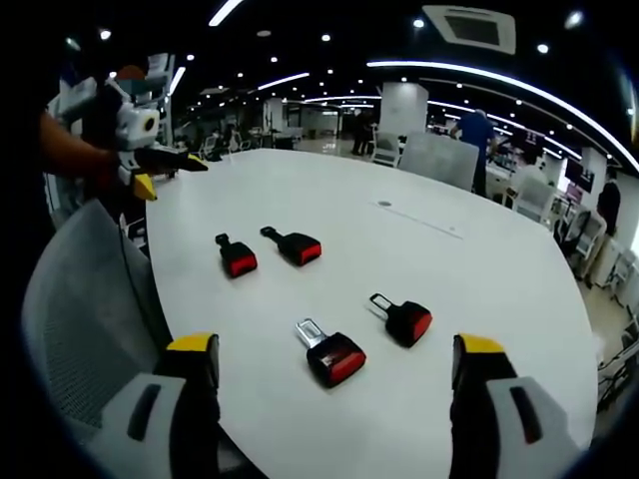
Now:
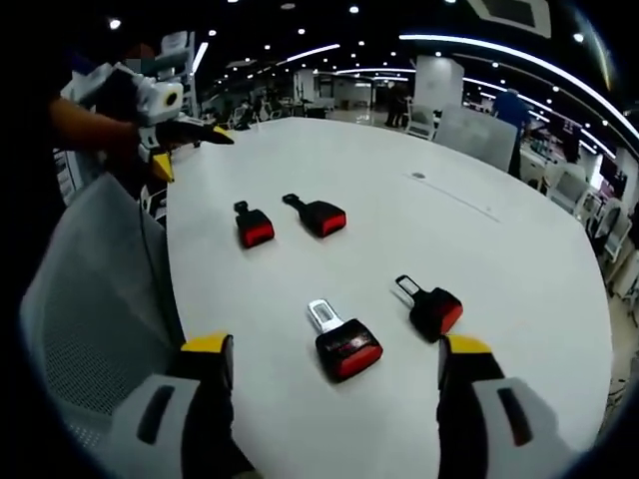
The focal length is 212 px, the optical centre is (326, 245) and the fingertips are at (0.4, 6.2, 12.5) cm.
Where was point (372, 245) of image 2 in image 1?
[346, 270]
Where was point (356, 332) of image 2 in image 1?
[342, 343]
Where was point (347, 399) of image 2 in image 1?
[338, 403]
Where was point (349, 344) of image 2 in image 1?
[337, 354]
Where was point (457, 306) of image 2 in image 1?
[426, 315]
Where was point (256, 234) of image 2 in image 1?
[240, 264]
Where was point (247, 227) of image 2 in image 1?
[231, 258]
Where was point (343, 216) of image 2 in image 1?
[319, 245]
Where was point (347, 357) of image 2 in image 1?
[336, 365]
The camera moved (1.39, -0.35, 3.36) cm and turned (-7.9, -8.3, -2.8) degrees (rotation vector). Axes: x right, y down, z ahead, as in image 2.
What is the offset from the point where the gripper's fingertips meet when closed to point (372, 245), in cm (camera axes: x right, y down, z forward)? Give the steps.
Match in image 1: (346, 270)
Lens distortion: small
Without the rotation = (346, 270) rotated by (7.9, 8.3, 2.8) degrees = (377, 243)
Disparity in x = 377 - 372 = 5 px, too small to triangulate
Estimated depth: about 30.5 cm
Right of the camera = (x - centre x) * depth / focal length = (372 - 326) * 30.5 / 212 = 6.6 cm
Down from the camera = (y - centre y) * depth / focal length = (245 - 245) * 30.5 / 212 = 0.0 cm
From the fingertips = (right, down, depth) - fingertips = (6.6, 0.0, 30.5) - (0.4, 6.2, 12.5) = (6.2, -6.2, 18.0) cm
Would the fingertips close on that exact spot? no
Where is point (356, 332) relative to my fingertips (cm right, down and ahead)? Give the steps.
Match in image 1: (342, 343)
Lens distortion: too large to triangulate
Estimated depth: about 17.5 cm
Right of the camera: about 2.7 cm
Down from the camera: about 7.7 cm
From the fingertips = (right, down, depth) - fingertips = (2.7, 7.7, 17.5) - (0.4, 6.2, 12.5) = (2.3, 1.5, 5.0) cm
Would the fingertips close on that exact spot? no
